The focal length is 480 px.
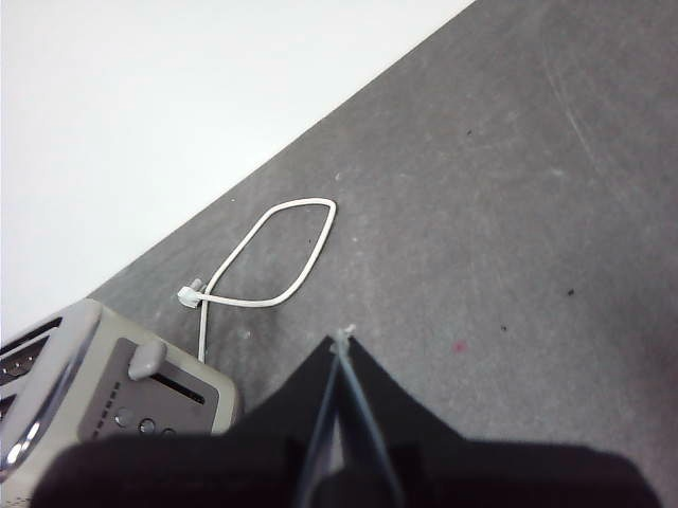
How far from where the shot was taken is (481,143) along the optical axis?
489 millimetres

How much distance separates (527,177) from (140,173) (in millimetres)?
645

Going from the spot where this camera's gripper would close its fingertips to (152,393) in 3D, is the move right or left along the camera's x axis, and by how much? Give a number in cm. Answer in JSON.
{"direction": "left", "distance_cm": 15.3}

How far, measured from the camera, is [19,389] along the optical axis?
351 millimetres

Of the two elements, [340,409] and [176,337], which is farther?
[176,337]

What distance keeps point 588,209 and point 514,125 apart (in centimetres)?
14.5

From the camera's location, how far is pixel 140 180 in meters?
0.82

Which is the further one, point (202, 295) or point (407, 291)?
point (202, 295)

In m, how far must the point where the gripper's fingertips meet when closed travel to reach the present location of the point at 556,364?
0.23

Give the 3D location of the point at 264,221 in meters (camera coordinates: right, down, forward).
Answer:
(-0.120, -0.044, 0.685)

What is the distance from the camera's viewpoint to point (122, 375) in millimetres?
362

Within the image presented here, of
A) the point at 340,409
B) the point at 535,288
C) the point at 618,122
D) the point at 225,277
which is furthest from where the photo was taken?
the point at 225,277

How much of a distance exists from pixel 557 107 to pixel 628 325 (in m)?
0.24

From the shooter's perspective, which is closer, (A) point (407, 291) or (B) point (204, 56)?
(A) point (407, 291)

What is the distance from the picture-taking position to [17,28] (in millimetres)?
648

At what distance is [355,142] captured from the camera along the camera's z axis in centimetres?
66.0

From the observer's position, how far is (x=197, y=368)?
0.43m

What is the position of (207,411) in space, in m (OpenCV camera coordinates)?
(-0.121, 0.137, 0.414)

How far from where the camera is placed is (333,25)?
2.280 feet

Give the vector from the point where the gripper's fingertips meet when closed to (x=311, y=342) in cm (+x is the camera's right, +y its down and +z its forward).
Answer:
(-3.5, 6.3, 33.6)

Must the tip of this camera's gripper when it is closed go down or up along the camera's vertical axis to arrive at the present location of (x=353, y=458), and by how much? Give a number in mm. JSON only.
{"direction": "down", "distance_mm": 20}

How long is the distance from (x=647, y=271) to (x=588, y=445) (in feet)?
0.39

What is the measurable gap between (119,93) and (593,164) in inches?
25.94

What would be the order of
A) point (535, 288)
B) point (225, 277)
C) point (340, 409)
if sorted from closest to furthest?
point (340, 409)
point (535, 288)
point (225, 277)

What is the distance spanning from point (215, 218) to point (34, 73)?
1.069ft

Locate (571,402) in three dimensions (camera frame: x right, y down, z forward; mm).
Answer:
(136, 91, 291)

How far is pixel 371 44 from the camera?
2.363 ft
